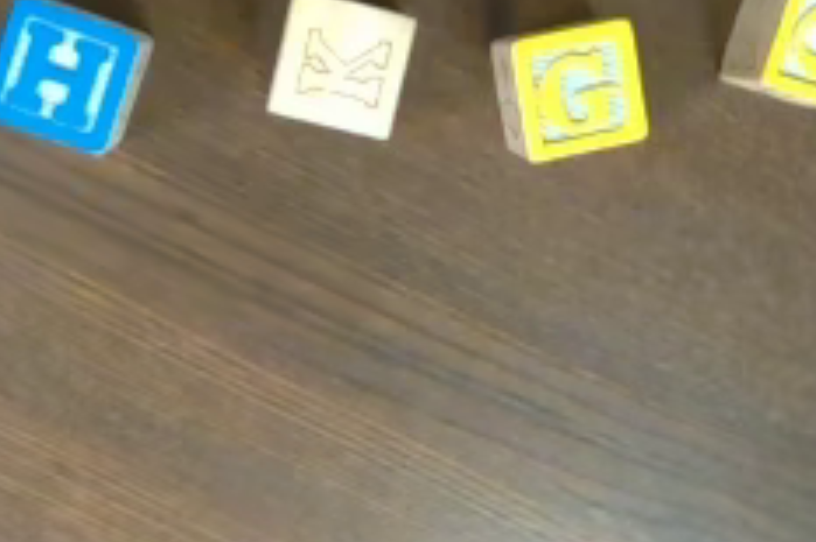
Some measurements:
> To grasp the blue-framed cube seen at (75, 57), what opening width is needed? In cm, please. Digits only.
3.2
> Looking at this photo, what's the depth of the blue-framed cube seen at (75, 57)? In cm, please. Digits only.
26.6
